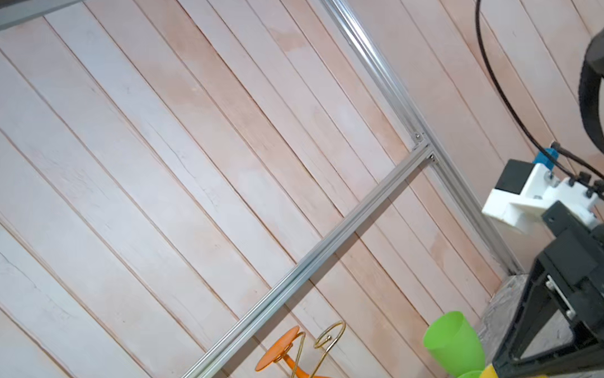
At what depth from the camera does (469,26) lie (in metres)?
0.680

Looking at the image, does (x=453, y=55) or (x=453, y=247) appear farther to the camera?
(x=453, y=247)

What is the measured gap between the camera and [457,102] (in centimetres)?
77.2

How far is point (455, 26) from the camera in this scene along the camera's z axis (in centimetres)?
70.1

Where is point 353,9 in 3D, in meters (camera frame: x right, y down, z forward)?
(0.124, -0.370, 0.864)

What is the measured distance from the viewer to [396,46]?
2.703 ft

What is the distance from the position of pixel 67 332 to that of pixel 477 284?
0.778 metres

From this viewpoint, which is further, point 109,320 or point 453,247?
point 453,247

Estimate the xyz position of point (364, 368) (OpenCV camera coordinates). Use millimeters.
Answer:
(124, 329, 700)

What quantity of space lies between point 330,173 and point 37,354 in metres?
0.521

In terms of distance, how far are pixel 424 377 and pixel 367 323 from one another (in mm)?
168

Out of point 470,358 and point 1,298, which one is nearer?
point 470,358

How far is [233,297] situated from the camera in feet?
2.214

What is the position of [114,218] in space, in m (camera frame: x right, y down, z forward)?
(-0.281, 0.048, 0.663)

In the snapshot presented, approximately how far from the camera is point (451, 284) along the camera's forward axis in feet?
2.653

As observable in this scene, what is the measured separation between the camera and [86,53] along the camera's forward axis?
721 millimetres

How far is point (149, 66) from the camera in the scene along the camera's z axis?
745 millimetres

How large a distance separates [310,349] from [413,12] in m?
0.647

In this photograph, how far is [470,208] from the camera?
2.767 ft

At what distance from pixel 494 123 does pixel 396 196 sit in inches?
10.05

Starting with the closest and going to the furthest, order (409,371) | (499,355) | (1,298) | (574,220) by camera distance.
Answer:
(574,220), (499,355), (1,298), (409,371)

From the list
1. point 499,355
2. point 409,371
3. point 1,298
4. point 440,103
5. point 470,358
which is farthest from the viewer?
point 440,103

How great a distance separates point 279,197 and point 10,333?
1.353 feet
